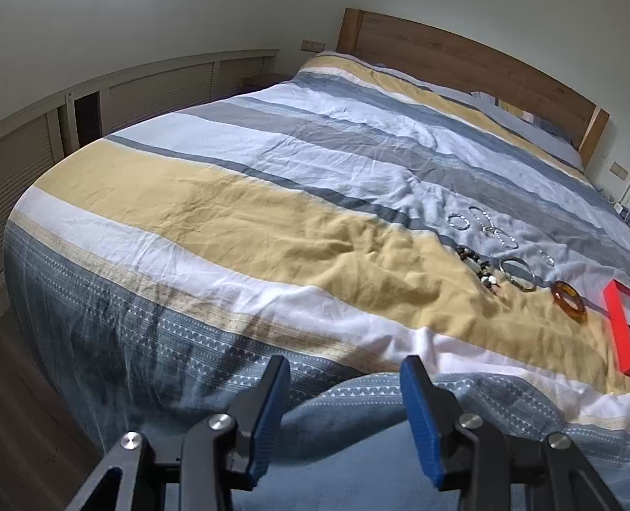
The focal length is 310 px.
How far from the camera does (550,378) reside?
25.4 cm

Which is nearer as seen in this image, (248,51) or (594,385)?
(594,385)

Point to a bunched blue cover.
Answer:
(375, 472)

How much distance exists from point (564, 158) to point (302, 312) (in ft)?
6.01

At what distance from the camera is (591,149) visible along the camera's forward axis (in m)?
1.36

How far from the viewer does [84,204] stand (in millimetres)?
357

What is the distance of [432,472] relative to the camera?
0.06 m

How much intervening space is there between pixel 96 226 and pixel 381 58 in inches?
76.35

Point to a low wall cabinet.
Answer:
[97, 108]

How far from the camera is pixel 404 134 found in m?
0.81

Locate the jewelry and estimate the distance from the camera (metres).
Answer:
(517,272), 0.401 metres

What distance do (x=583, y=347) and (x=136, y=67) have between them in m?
1.60

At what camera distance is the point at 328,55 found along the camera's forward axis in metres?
1.47

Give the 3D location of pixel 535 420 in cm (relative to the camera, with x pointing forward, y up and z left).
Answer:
(20.2, -15.1, -20.2)

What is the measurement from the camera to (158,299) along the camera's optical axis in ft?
0.92

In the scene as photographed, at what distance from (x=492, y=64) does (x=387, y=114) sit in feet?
3.82

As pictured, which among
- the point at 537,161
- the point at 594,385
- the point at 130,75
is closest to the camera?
the point at 594,385

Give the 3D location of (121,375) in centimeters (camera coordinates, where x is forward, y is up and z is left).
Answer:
(27.3, -12.3, 21.5)

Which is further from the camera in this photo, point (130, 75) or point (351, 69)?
point (351, 69)

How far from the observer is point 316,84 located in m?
1.20
